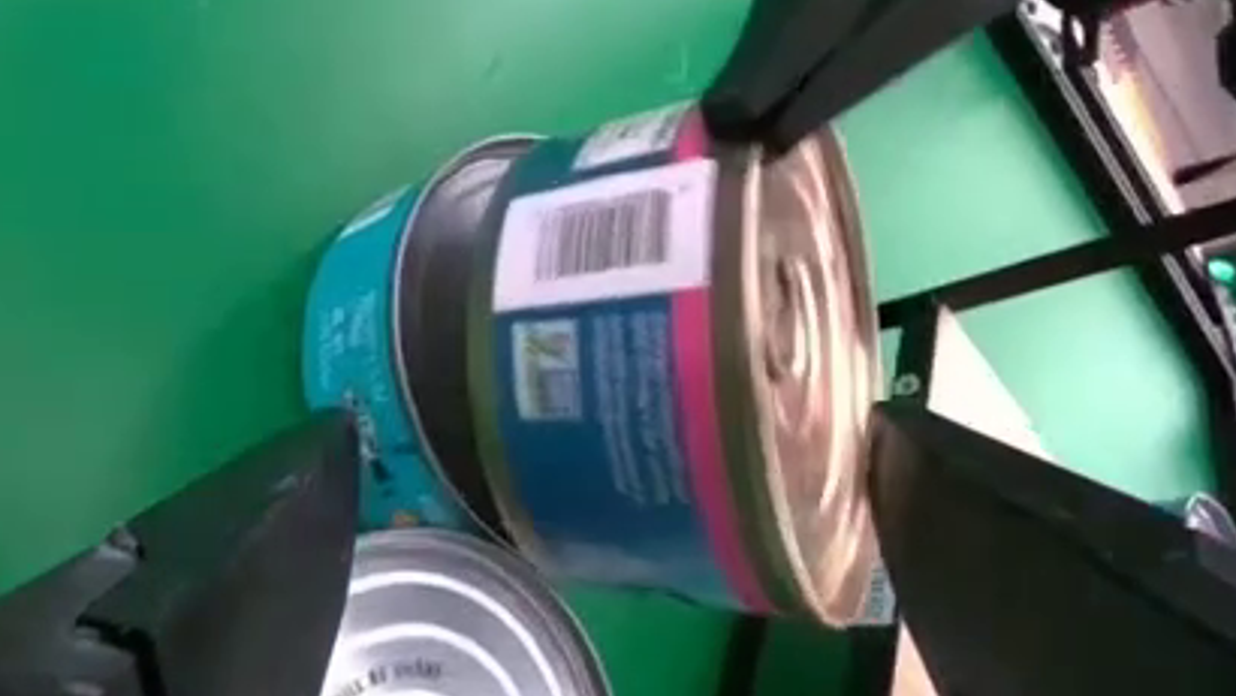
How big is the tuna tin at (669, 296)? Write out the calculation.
Actual span ≈ 6.9 cm
Endpoints: (661, 111), (683, 595)
Apparent span = √((683 − 661)² + (595 − 111)²) = 484 px
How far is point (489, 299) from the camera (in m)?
0.14
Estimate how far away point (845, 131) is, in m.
0.37
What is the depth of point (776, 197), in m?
0.14
